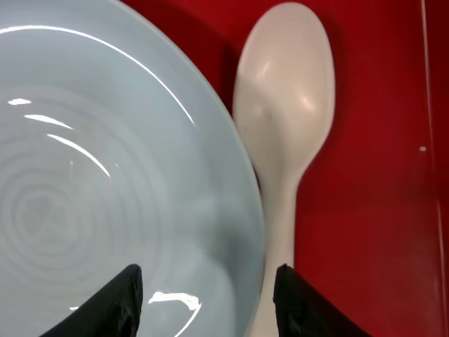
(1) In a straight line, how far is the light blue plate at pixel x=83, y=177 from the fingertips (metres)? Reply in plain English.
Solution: Straight-line range from the fingertips to the light blue plate: 0.069 meters.
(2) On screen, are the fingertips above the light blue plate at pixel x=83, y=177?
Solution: No.
